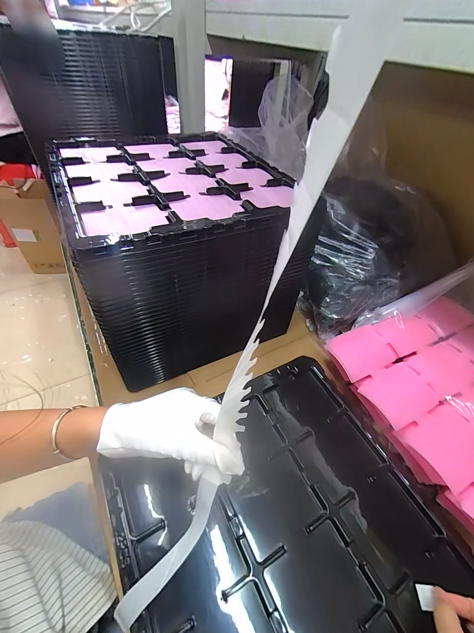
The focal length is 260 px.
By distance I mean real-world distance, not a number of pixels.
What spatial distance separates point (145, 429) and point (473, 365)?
0.505 meters

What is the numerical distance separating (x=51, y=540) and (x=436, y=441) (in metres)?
0.549

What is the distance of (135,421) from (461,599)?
0.375 meters

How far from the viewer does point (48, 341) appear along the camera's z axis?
1328mm

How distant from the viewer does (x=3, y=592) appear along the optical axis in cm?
28.0

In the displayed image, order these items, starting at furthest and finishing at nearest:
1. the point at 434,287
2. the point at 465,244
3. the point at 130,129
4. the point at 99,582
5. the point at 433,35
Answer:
the point at 130,129 → the point at 465,244 → the point at 434,287 → the point at 99,582 → the point at 433,35

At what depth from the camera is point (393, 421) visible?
1.214 ft

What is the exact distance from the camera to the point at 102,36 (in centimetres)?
62.2

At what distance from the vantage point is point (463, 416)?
367 mm

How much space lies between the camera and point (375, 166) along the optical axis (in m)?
0.622

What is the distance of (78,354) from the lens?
128.4 centimetres

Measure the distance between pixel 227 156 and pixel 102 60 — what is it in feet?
1.764

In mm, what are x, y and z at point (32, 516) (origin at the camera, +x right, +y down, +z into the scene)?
(-333, 326, 431)

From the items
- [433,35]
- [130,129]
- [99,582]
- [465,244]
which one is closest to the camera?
[433,35]

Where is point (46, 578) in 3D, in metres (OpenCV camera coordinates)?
(-0.238, 0.326, 0.329)

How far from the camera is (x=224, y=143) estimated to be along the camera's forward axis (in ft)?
1.714

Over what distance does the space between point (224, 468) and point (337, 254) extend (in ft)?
1.343

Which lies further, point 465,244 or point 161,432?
point 465,244

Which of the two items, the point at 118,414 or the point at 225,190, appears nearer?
the point at 118,414

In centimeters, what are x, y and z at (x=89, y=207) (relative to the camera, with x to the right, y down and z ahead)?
(-18.0, -13.3, 32.4)

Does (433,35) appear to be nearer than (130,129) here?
Yes

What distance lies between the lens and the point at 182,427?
0.265 m

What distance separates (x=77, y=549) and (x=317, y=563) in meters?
0.387
